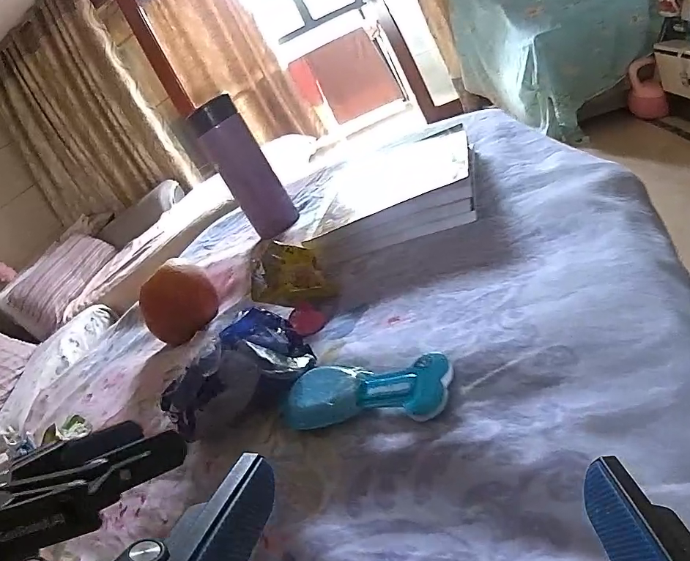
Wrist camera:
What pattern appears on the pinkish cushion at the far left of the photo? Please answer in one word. Striped
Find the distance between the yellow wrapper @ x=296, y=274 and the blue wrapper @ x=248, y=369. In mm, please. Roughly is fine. 126
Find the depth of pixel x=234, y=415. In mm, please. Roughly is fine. 274
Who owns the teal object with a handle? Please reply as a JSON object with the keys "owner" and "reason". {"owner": null, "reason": "The owner cannot be determined from the photo."}
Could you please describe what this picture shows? The picture shows a cloth-covered surface in a sunlit room, holding an orange fruit, a purple bottle with a dark lid, thick books, crumpled wrappers and a teal object with a handle, with gripper jaws visible at the lower edge.
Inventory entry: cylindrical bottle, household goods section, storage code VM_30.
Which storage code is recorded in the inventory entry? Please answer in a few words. Storage code VM_30
